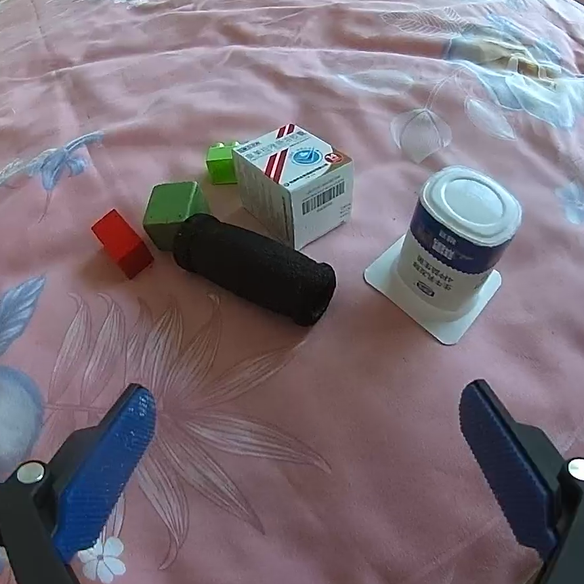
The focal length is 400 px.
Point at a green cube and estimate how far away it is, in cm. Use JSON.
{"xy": [172, 202], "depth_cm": 21.7}
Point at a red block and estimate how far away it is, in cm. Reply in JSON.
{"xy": [117, 237], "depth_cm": 21.7}
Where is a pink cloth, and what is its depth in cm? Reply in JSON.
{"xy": [307, 531], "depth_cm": 14.7}
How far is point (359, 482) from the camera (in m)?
0.156
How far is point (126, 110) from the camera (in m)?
0.298
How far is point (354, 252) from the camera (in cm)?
22.3
